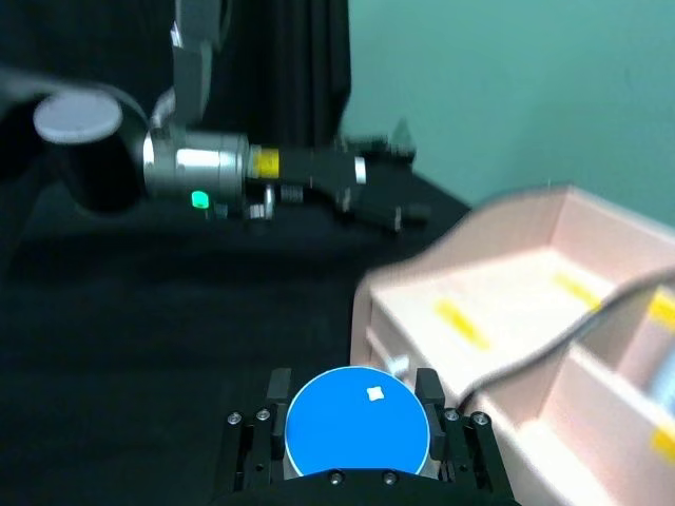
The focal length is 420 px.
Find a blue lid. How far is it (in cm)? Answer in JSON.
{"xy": [354, 419], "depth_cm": 13.7}
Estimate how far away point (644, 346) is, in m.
0.237
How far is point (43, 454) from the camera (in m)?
0.266
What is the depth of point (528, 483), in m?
0.179
